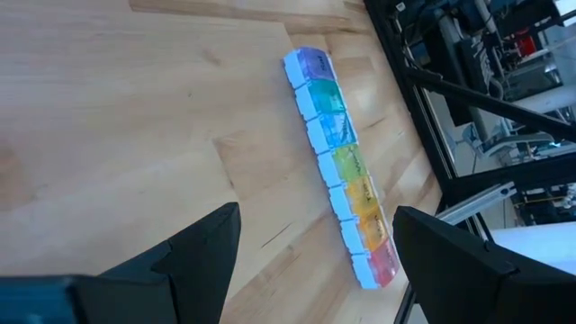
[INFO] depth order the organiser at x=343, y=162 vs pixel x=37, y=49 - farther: The organiser at x=343, y=162.
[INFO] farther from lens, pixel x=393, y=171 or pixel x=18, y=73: Pixel x=393, y=171.
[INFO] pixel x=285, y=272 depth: 206 mm.
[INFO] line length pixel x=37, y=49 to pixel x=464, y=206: 527 mm.
